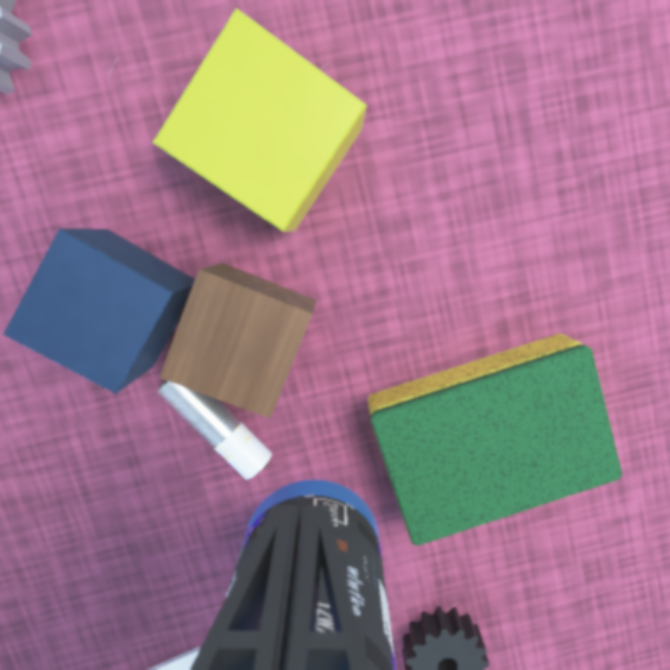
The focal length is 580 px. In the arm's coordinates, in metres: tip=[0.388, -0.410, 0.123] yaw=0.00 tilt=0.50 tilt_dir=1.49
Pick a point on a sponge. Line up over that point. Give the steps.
Sponge: at (496, 437)
Going straight down, the gripper lands at: (322, 370)
Gap right in the picture ≈ 0.067 m
Gap up in the picture ≈ -0.018 m
Picture right, in the arm's axes = (cos(yaw), sin(yaw)) = (cos(0.00), sin(0.00)) = (1.000, 0.000)
Picture up, in the arm's axes = (-sin(yaw), cos(yaw)) = (0.000, 1.000)
Move = gap right · picture right + gap up · picture up = 0.067 · (1.000, 0.000) + (-0.018) · (0.000, 1.000) = (0.067, -0.018) m
Target = tip + move = (0.388, -0.410) + (0.067, -0.018) = (0.455, -0.428) m
Distance to move = √(0.067² + (-0.018)²) = 0.069 m
Lined up before moving (within 0.02 m)? 0.069 ≥ 0.02, so no
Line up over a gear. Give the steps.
Gear: at (443, 642)
Going straight down, the gripper lands at: (322, 370)
Gap right in the picture ≈ 0.054 m
Gap up in the picture ≈ -0.115 m
Picture right, in the arm's axes = (cos(yaw), sin(yaw)) = (cos(0.00), sin(0.00)) = (1.000, 0.000)
Picture up, in the arm's axes = (-sin(yaw), cos(yaw)) = (0.000, 1.000)
Move = gap right · picture right + gap up · picture up = 0.054 · (1.000, 0.000) + (-0.115) · (0.000, 1.000) = (0.054, -0.115) m
Target = tip + move = (0.388, -0.410) + (0.054, -0.115) = (0.442, -0.525) m
Distance to move = √(0.054² + (-0.115)²) = 0.127 m
Lined up before moving (within 0.02 m)? 0.127 ≥ 0.02, so no
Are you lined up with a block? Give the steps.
Block: at (237, 338)
Going straight down, the gripper lands at: (322, 370)
Gap right in the picture ≈ -0.027 m
Gap up in the picture ≈ 0.020 m
Picture right, in the arm's axes = (cos(yaw), sin(yaw)) = (cos(0.00), sin(0.00)) = (1.000, 0.000)
Picture up, in the arm's axes = (-sin(yaw), cos(yaw)) = (0.000, 1.000)
Move = gap right · picture right + gap up · picture up = -0.027 · (1.000, 0.000) + 0.020 · (0.000, 1.000) = (-0.027, 0.020) m
Target = tip + move = (0.388, -0.410) + (-0.027, 0.020) = (0.361, -0.390) m
Distance to move = √((-0.027)² + 0.020²) = 0.034 m
Lined up (within 0.02 m)? 0.034 ≥ 0.02, so no
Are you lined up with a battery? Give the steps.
Battery: at (218, 427)
Going straight down, the gripper lands at: (322, 370)
Gap right in the picture ≈ -0.039 m
Gap up in the picture ≈ -0.021 m
Picture right, in the arm's axes = (cos(yaw), sin(yaw)) = (cos(0.00), sin(0.00)) = (1.000, 0.000)
Picture up, in the arm's axes = (-sin(yaw), cos(yaw)) = (0.000, 1.000)
Move = gap right · picture right + gap up · picture up = -0.039 · (1.000, 0.000) + (-0.021) · (0.000, 1.000) = (-0.039, -0.021) m
Target = tip + move = (0.388, -0.410) + (-0.039, -0.021) = (0.349, -0.431) m
Distance to move = √((-0.039)² + (-0.021)²) = 0.044 m
Lined up (within 0.02 m)? 0.044 ≥ 0.02, so no
